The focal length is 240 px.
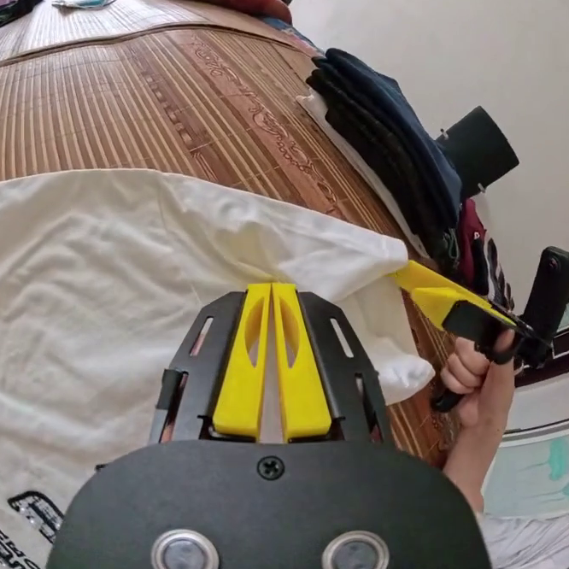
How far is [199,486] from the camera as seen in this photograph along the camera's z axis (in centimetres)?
4.0

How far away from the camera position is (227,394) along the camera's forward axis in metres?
0.070

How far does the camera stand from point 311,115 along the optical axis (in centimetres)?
38.8

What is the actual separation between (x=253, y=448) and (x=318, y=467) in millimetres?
16

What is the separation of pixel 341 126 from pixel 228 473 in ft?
1.546

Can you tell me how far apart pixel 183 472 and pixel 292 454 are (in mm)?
26

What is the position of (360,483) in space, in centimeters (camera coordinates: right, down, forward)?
(1.8, 4.6, 4.3)

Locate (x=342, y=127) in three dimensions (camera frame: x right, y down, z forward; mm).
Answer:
(105, -275, 369)

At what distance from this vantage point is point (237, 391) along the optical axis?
0.235ft

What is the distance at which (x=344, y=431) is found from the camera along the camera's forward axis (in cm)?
6.2

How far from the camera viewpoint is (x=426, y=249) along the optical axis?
398 millimetres

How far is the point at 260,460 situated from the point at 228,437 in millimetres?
18

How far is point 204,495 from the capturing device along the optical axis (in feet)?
0.127

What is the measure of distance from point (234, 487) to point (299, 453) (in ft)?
0.057

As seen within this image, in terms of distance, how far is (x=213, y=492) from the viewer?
1.56 inches

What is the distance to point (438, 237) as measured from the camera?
0.380 metres

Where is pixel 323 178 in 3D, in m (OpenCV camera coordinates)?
(0.058, -0.156, 0.334)
